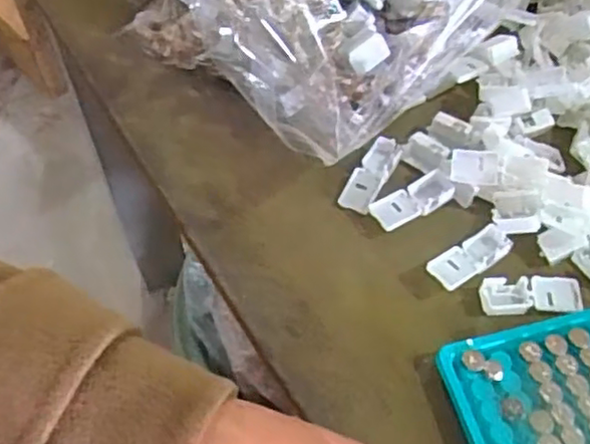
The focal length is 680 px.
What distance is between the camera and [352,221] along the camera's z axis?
15.72 inches

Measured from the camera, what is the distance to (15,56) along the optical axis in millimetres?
1298

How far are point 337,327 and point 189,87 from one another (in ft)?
0.644

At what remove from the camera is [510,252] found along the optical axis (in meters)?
0.385

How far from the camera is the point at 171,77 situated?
46.0 centimetres

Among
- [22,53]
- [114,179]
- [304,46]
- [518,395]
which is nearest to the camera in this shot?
[518,395]

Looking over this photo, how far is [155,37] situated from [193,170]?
0.099 metres

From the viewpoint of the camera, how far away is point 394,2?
41.2 cm

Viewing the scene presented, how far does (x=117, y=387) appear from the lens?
9.57 inches

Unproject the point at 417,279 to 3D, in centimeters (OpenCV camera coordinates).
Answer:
(7.0, 3.3, 38.0)

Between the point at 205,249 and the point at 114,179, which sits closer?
the point at 205,249

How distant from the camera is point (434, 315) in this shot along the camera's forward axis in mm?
367

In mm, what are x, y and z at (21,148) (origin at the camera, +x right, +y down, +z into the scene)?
(-526, -142, 1325)

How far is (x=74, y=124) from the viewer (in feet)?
4.443

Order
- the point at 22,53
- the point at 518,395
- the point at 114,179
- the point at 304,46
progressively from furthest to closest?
the point at 22,53 → the point at 114,179 → the point at 304,46 → the point at 518,395

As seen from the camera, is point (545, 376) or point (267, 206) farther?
point (267, 206)

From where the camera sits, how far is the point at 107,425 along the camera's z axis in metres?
0.239

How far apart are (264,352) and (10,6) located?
1.115m

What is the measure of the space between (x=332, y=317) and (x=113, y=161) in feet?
2.025

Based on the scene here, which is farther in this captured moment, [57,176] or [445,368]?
[57,176]

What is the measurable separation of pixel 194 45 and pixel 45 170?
40.50 inches

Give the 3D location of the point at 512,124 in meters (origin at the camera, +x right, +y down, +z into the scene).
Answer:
(0.136, -0.061, 0.420)

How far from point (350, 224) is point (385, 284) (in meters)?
0.043
